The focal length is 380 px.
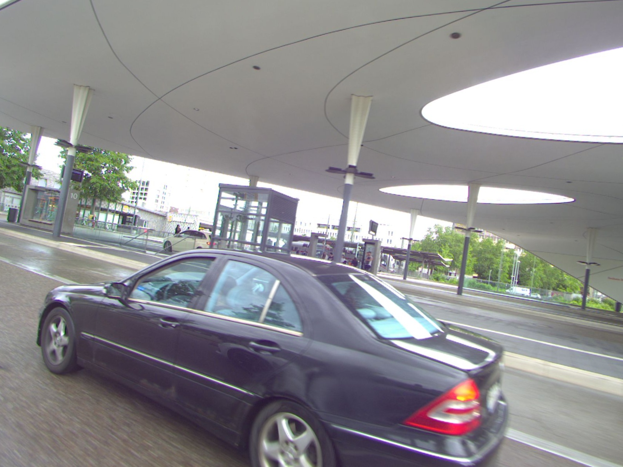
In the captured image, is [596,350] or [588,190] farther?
[588,190]

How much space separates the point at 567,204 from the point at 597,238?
22.4 feet

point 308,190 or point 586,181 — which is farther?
point 308,190

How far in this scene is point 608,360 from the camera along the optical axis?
736 centimetres

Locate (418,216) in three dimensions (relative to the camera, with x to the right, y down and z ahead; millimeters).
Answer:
(11022, -1689, 39176)

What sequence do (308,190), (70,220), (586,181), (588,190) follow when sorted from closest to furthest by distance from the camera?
(586,181)
(588,190)
(70,220)
(308,190)

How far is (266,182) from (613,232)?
29.3 metres

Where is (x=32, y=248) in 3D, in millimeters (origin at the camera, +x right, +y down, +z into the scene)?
(-9915, 527, 13946)

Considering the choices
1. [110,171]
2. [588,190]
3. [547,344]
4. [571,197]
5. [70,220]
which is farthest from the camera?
[110,171]

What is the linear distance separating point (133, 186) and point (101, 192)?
11.5 ft

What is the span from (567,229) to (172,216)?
52.9m

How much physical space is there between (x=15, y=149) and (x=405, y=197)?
46555 mm

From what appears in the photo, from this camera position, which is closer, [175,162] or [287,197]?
[287,197]

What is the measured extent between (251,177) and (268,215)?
19.8 metres

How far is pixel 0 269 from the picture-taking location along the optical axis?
29.2 feet

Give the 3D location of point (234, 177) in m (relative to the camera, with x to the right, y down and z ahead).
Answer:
(-6.95, -4.89, 35.04)

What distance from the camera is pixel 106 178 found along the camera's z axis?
4455 centimetres

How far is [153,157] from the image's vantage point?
106ft

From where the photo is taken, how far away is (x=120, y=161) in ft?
152

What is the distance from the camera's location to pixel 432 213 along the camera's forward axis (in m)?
36.4

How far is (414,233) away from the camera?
35.6m

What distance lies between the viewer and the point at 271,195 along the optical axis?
14.3 metres

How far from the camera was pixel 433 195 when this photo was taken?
33.0 meters
